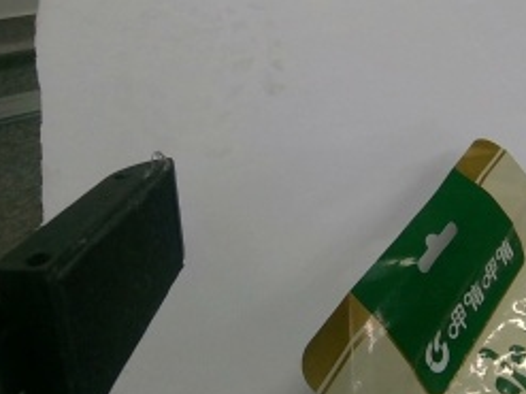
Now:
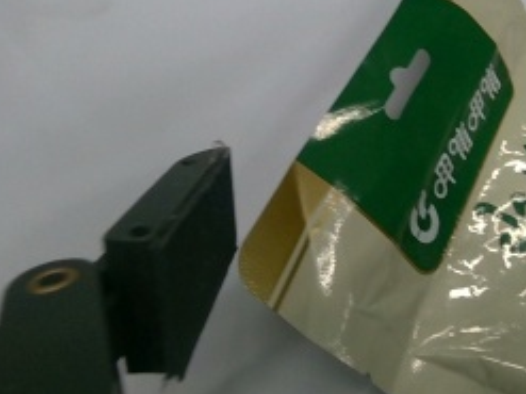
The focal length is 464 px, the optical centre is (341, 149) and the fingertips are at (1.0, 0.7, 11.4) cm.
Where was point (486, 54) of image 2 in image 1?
[503, 229]
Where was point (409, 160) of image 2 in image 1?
[431, 305]
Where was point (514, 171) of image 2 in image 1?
[516, 327]
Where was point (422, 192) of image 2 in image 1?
[438, 331]
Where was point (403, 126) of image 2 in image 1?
[430, 278]
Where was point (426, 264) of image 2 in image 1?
[434, 390]
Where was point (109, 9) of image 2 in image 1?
[230, 154]
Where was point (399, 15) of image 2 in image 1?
[438, 194]
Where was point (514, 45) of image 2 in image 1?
out of view
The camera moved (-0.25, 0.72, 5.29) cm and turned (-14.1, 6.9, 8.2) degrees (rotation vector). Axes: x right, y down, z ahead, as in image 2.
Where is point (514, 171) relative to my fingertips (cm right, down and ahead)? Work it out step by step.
In image 1: (516, 327)
Lens distortion: small
Without the rotation = (516, 327) rotated by (14.1, -6.9, -8.2) degrees = (461, 181)
Disparity in x = 461 - 514 = -53 px
Pixels from centre = 461 - 341 = 120 px
Depth = (focal length * move right - pixels from centre * move ahead) / disparity = (464 * (-0.25) - 120 * 5.29) / (-53) = (-116 - 634.8) / (-53) = -750.8 / (-53) = 14.2 cm
Right of the camera = (x - centre x) * depth / focal length = (514 - 341) * 14.2 / 464 = 5.3 cm
Down from the camera = (y - centre y) * depth / focal length = (171 - 149) * 14.2 / 464 = 0.7 cm
From the fingertips = (right, down, depth) - fingertips = (5.3, 0.7, 14.2) - (1.0, 0.7, 11.4) = (4.3, 0.0, 2.8) cm
Between the fingers? no
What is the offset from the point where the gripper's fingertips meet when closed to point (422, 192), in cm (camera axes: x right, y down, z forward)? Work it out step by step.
In image 1: (438, 331)
Lens distortion: small
Without the rotation = (438, 331) rotated by (14.1, -6.9, -8.2) degrees = (392, 196)
Disparity in x = 392 - 422 = -30 px
Pixels from centre = 392 - 341 = 51 px
Depth = (focal length * move right - pixels from centre * move ahead) / disparity = (464 * (-0.25) - 51 * 5.29) / (-30) = (-116 - 269.79) / (-30) = -385.79 / (-30) = 12.9 cm
Right of the camera = (x - centre x) * depth / focal length = (422 - 341) * 12.9 / 464 = 2.3 cm
Down from the camera = (y - centre y) * depth / focal length = (192 - 149) * 12.9 / 464 = 1.2 cm
From the fingertips = (right, down, depth) - fingertips = (2.3, 1.2, 12.9) - (1.0, 0.7, 11.4) = (1.3, 0.5, 1.5) cm
Between the fingers? maybe
